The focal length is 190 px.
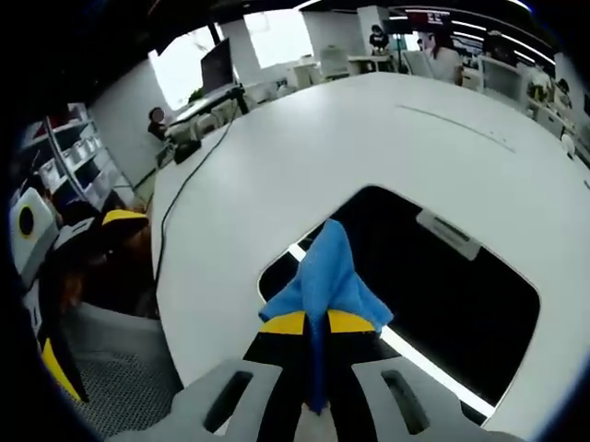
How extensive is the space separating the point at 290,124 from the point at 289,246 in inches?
12.58

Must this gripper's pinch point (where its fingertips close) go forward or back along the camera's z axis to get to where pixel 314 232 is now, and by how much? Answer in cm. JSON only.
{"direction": "forward", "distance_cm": 4.9}

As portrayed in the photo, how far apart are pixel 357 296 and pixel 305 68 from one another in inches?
174.50

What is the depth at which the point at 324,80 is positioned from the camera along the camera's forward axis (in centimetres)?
259.5

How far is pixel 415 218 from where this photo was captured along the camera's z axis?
0.519 ft

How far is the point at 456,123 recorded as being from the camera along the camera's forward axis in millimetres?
273

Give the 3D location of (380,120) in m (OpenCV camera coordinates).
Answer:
(0.142, -0.204, 0.319)

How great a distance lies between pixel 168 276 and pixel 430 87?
943 millimetres

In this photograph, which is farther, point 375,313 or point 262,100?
point 262,100

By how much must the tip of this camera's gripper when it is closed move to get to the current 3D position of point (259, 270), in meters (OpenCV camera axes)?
(-0.054, -0.015, 0.043)

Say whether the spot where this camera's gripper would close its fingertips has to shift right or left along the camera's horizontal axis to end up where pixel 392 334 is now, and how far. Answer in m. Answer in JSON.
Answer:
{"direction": "right", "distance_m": 0.045}

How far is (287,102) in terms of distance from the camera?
552mm

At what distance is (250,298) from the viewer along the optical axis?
15.4cm

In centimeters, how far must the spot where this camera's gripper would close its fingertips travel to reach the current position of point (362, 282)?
3.2

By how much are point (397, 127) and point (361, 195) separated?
0.203 meters

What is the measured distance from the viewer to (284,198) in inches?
8.88

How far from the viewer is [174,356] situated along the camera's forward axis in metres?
0.125

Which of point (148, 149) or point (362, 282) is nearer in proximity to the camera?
point (362, 282)

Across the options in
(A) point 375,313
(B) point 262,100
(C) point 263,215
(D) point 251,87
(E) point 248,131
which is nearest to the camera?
(A) point 375,313

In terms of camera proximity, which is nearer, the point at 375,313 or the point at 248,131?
the point at 375,313

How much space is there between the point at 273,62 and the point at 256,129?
184.62 inches

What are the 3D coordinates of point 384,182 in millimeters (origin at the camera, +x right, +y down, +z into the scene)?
(88, -48, 205)

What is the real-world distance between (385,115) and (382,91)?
0.800 ft

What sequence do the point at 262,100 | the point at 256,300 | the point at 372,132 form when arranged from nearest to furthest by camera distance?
the point at 256,300
the point at 372,132
the point at 262,100

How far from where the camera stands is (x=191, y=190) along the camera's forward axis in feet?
1.028

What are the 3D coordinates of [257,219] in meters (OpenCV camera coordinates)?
(-0.055, -0.006, 0.214)

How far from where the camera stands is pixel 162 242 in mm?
229
